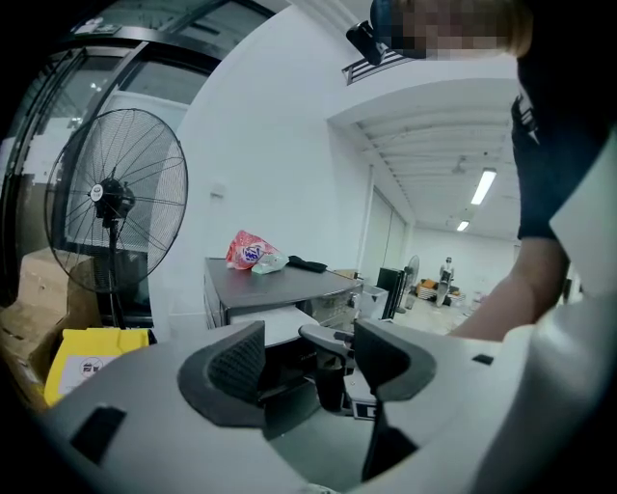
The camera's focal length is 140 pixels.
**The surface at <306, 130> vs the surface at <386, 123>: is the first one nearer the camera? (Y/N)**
Y

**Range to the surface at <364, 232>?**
about 7.2 feet

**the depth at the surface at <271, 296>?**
about 1.2 feet

